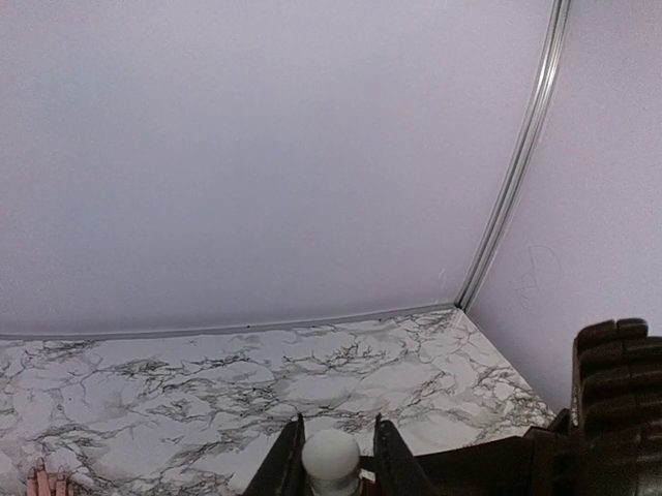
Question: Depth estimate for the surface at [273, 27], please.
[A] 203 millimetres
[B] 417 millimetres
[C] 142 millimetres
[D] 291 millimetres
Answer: B

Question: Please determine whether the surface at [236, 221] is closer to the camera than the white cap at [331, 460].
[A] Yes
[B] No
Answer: B

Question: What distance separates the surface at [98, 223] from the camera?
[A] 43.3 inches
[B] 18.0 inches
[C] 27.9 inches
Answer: B

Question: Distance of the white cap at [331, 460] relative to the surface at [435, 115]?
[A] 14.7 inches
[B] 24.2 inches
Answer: B

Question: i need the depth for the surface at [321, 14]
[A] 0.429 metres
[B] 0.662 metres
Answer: A

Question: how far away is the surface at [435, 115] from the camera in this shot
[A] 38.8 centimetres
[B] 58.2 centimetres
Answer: B

